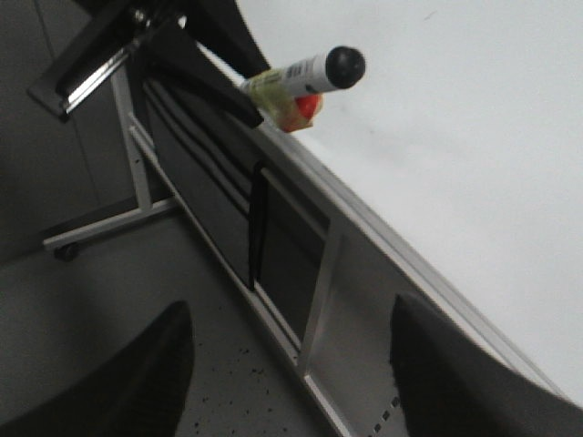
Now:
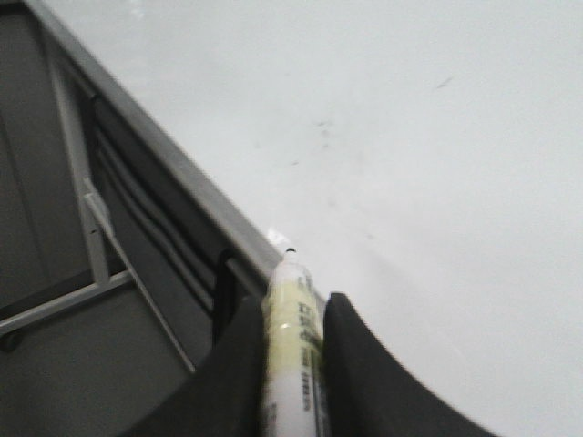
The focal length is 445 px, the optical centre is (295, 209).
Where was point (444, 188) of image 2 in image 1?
[433, 94]
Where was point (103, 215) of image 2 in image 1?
[147, 145]
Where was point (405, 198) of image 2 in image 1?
[403, 102]
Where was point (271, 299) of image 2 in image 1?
moved
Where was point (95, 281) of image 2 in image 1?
[139, 206]
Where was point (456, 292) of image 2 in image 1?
[434, 169]
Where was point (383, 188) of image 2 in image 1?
[386, 96]
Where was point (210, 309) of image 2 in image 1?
[247, 212]
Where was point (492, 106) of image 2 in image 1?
[475, 27]
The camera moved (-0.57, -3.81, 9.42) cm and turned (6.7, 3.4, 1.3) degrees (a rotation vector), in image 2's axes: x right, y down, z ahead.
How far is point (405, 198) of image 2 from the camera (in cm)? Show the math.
Same point in image 1: (403, 102)
Lens distortion: small
Without the rotation = (403, 102) rotated by (-6.7, -3.4, -1.3) degrees = (372, 155)
Shift in y = 155 − 198 = -43 px
Pixels from centre = 155 − 209 = -54 px
Depth = (focal length × move down − pixels from centre × move ahead) ÷ shift = (445 × (-3.81) − (-54) × 9.42) ÷ (-43) = (-1695.45 − (-508.68)) ÷ (-43) = -1186.77 ÷ (-43) = 27.6 cm
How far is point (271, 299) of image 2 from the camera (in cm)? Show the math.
Same point in image 1: it moved, so can't triangulate
Depth by eye ≈ 13.0 cm
